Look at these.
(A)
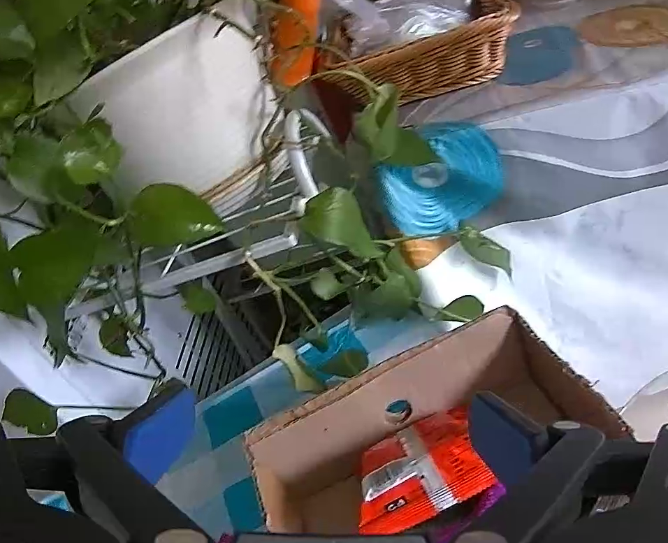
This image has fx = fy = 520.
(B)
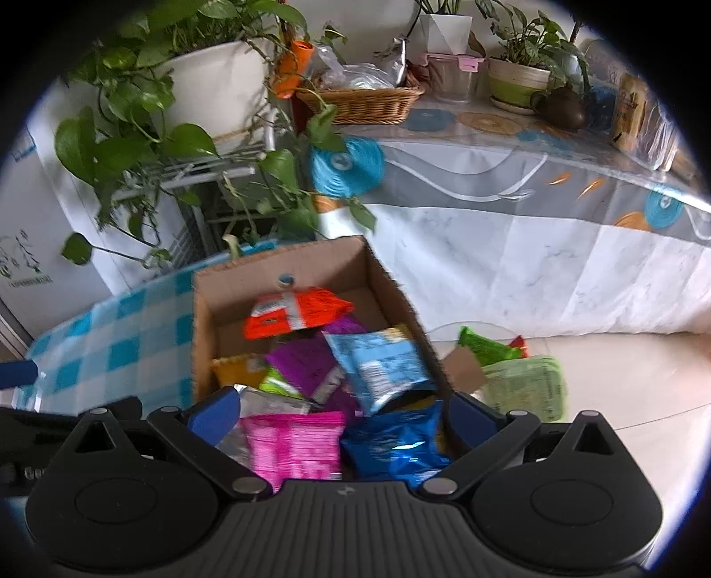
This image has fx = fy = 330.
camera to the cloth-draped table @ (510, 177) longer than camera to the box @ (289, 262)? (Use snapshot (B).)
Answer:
Yes.
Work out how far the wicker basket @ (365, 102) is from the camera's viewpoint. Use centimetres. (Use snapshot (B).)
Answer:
41.5 centimetres, roughly.
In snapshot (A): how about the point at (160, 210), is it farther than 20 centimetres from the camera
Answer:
Yes.
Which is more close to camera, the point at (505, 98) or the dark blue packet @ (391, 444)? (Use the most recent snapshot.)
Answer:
Pretty sure it's the dark blue packet @ (391, 444).
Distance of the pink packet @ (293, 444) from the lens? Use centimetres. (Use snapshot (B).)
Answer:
About 19.0 centimetres from the camera.
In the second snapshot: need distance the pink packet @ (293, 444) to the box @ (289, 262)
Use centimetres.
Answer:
My estimate is 20.6 centimetres.
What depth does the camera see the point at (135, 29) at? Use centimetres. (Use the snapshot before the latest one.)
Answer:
Looks like 32.2 centimetres.
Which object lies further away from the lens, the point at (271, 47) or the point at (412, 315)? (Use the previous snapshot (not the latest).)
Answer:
The point at (412, 315) is further away.
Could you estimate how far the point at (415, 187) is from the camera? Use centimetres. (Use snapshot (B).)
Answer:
Roughly 43.7 centimetres.
